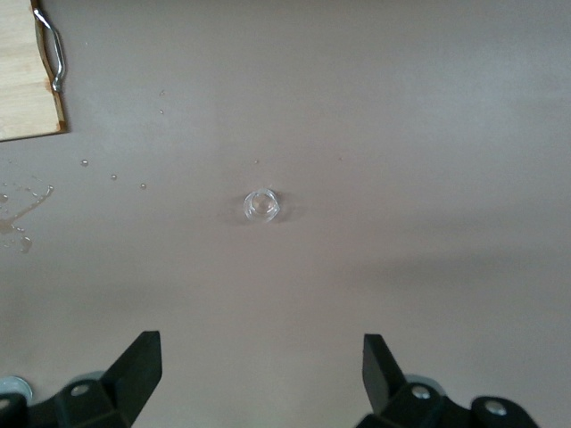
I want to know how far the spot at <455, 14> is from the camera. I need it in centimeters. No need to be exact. 51
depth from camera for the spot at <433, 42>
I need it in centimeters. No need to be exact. 51
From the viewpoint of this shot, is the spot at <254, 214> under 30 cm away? no
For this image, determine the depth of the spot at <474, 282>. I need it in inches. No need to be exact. 23
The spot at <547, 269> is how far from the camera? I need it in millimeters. 573
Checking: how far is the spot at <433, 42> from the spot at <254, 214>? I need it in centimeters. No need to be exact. 38
